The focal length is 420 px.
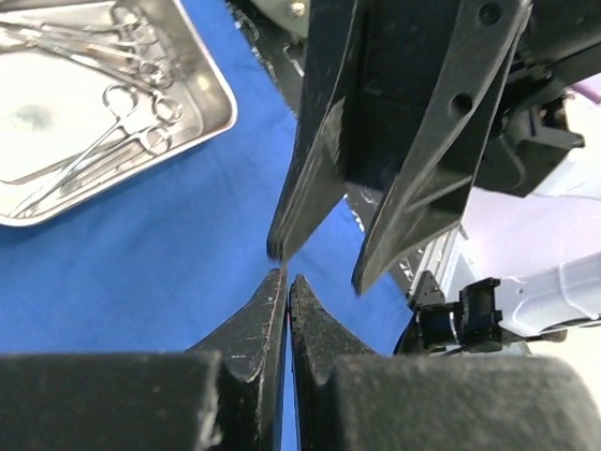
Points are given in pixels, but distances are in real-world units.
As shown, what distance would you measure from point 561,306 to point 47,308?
49.9 cm

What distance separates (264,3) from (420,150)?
1.425ft

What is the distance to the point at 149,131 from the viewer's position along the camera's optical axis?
14.61 inches

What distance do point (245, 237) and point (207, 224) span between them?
46 millimetres

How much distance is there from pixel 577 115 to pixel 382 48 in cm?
17.9

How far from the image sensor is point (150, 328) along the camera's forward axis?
327 mm

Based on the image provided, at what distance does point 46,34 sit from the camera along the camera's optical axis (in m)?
0.324

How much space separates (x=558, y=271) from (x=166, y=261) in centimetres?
42.6

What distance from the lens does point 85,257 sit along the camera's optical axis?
305 mm

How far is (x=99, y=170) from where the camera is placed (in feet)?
1.080

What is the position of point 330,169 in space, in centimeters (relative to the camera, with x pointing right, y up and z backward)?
(1.4, 2.6, -19.6)

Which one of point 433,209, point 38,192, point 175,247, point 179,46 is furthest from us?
point 179,46

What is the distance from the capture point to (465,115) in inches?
6.20

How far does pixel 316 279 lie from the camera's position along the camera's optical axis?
0.484 metres

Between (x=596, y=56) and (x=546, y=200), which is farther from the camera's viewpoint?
(x=546, y=200)

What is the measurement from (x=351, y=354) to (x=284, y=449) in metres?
0.367

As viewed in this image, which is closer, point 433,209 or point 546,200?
point 433,209

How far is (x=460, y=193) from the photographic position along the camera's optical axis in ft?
0.640

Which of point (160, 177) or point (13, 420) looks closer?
point (13, 420)

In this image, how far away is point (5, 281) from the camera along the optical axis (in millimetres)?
264

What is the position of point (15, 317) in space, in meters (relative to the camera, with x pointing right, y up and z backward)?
(-0.182, -0.059, -0.263)

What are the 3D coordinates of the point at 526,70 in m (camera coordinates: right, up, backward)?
(0.128, 0.088, -0.238)

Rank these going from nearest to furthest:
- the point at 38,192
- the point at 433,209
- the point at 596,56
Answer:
1. the point at 433,209
2. the point at 596,56
3. the point at 38,192
